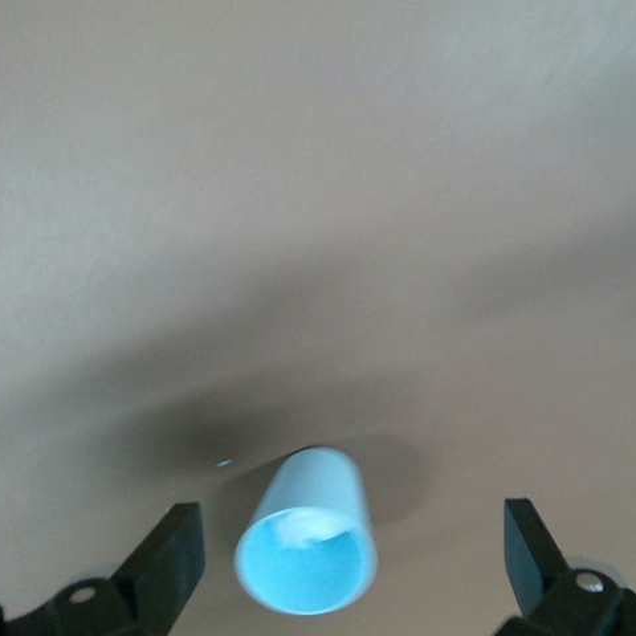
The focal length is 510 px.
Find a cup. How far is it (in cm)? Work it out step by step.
Position in the image: (305, 559)
Edge pixels: (279, 611), (355, 465)
Size in the image = √((355 - 279)² + (611 - 465)²) = 165 px
Actual size ≈ 10.2 cm
Depth = focal length · actual size / size in the image = 510 · 10.2 / 165 = 31.5 cm
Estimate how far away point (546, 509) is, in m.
0.392
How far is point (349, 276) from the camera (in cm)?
33.2
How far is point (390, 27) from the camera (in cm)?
28.9
